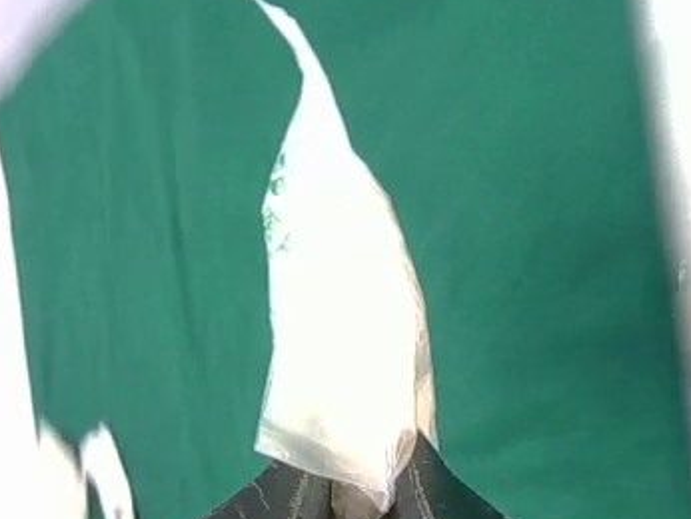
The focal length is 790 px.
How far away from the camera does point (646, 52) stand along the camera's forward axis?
0.729 ft

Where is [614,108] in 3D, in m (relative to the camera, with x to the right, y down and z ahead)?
(0.078, -0.043, 0.230)

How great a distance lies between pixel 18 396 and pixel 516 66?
584 millimetres

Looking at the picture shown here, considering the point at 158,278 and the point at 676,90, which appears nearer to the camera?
the point at 676,90

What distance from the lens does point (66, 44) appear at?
555 mm

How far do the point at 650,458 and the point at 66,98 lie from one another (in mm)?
472

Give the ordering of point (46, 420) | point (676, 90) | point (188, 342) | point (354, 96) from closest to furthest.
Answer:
point (676, 90) → point (354, 96) → point (188, 342) → point (46, 420)

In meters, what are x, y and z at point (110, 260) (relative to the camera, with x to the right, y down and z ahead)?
(-0.152, 0.001, 0.516)

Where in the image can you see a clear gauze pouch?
[342,324]

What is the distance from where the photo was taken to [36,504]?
2.060ft

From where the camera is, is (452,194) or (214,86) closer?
(452,194)

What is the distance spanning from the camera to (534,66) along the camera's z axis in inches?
9.92

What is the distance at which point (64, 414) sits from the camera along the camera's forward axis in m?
0.604

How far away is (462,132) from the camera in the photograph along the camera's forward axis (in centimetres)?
27.7

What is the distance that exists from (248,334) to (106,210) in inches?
7.06

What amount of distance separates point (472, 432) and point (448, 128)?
108 millimetres

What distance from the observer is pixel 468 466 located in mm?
277

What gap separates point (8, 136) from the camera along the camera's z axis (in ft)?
2.208
